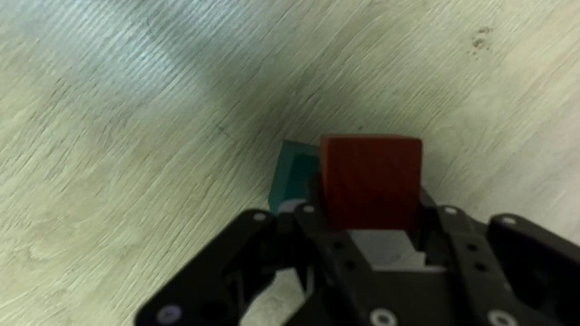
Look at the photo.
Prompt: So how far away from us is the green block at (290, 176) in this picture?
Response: About 20.9 cm.

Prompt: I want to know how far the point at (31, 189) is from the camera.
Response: About 22.0 cm.

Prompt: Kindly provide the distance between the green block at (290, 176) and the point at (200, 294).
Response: About 12.7 cm.

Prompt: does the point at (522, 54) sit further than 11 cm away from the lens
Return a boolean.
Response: True

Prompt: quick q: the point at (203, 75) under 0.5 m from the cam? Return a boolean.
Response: True

